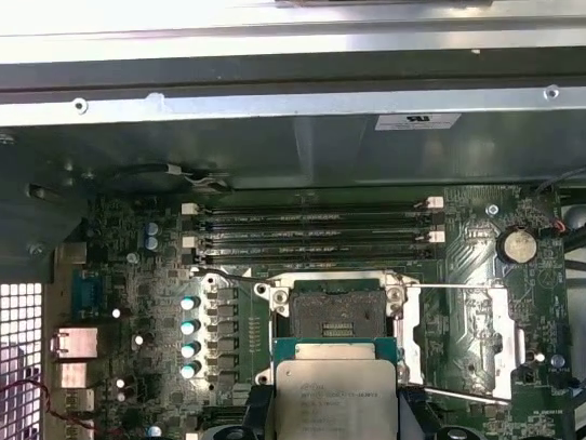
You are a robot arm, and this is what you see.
How far is the cpu cover at (504,347) from me, looking through this camera?
Roughly 21.3 cm.

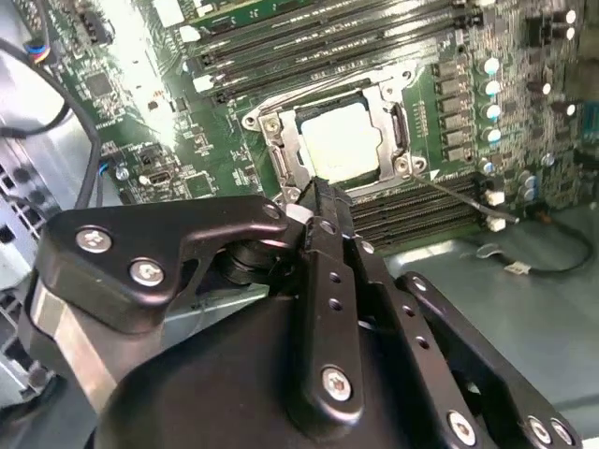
How far is the thin lever at (468,198) from me, looking through this camera?
Roughly 24.5 cm.

